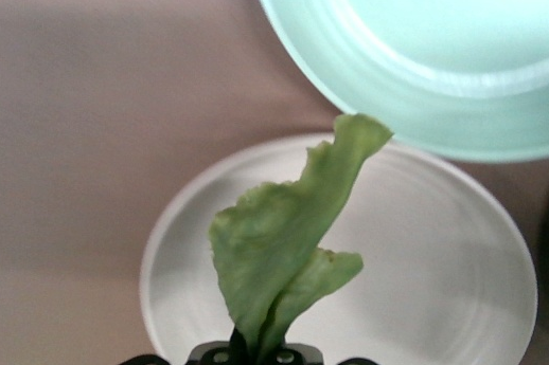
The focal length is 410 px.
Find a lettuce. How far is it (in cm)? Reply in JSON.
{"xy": [275, 272], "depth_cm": 12.4}
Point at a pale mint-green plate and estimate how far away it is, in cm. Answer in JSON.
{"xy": [472, 36], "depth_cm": 16.7}
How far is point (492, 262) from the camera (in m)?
0.197
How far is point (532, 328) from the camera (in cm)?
20.1
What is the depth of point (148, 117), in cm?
20.2
